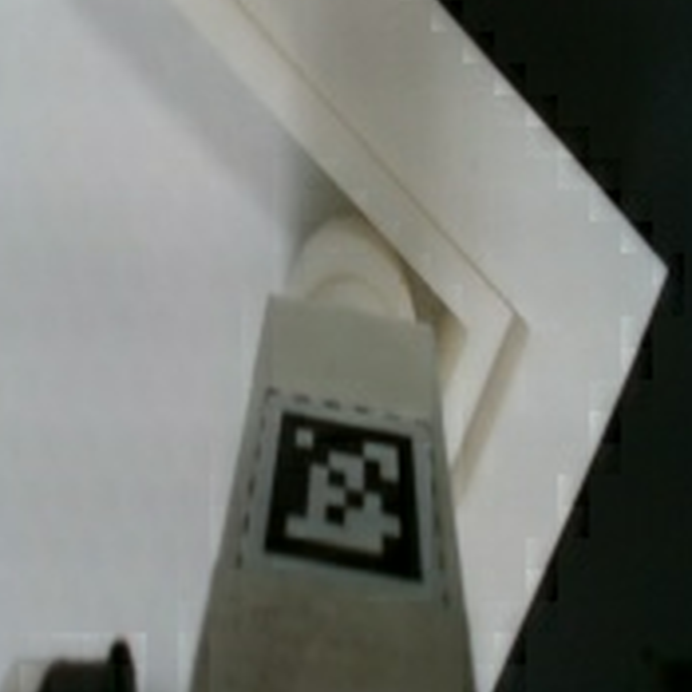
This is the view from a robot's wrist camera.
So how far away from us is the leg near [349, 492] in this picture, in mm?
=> Measured from the camera, the leg near [349, 492] is 85 mm away.
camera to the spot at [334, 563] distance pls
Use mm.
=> The camera is separated from the spot at [334, 563] by 77 mm.
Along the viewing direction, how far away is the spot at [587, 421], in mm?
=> The spot at [587, 421] appears at a camera distance of 133 mm.
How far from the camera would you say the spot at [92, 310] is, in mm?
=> The estimated depth of the spot at [92, 310] from the camera is 156 mm.
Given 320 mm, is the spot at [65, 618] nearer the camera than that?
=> yes
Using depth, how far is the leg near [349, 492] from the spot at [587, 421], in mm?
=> The spot at [587, 421] lies at a distance from the leg near [349, 492] of about 69 mm.
